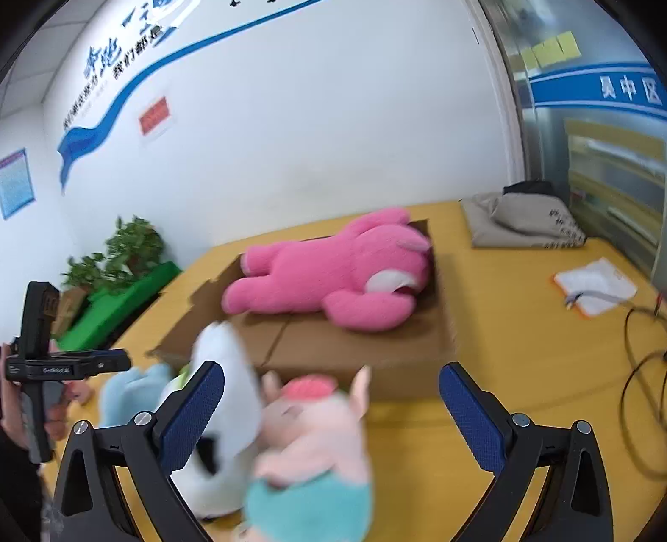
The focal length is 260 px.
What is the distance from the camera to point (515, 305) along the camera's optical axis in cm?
32.4

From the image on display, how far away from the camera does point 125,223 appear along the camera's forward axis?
1177mm

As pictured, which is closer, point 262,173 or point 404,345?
point 404,345

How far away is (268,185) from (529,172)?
95.3cm

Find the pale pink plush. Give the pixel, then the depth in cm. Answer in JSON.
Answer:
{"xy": [318, 436], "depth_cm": 15.5}

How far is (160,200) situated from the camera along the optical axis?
106.3cm

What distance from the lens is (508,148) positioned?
0.671 m

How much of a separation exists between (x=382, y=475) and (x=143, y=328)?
0.724 meters

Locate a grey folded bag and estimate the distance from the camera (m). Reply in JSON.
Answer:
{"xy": [522, 219], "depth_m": 0.471}

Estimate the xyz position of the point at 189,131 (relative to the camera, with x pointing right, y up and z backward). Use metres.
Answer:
(-0.603, 0.603, -0.869)

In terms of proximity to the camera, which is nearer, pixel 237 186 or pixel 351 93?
pixel 351 93

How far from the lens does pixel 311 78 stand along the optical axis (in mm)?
709

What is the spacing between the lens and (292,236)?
0.885 meters

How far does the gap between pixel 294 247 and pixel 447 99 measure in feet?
2.329

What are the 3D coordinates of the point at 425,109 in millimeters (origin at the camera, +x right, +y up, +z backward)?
(294, 527, -692)

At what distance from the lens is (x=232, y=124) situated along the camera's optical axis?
2.744 feet

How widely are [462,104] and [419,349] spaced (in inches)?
31.28

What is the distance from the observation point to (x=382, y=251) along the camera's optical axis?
358 mm

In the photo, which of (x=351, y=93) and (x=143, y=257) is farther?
(x=143, y=257)
